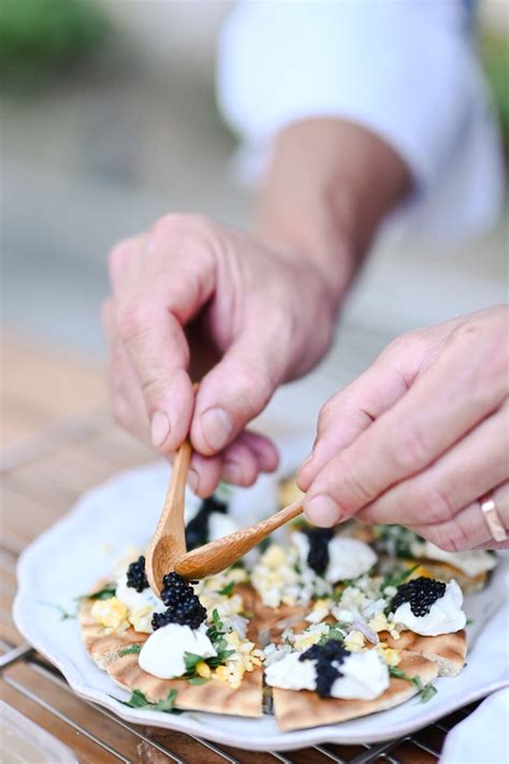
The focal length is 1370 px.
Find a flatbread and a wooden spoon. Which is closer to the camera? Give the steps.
Flatbread: pixel (161, 688), depth ≈ 58.5 cm
Wooden spoon: pixel (170, 524), depth ≈ 64.6 cm
Depths: 58.5 < 64.6
Closer: flatbread
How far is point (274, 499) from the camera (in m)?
0.787
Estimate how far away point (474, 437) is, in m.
0.552
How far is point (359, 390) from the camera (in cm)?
59.2
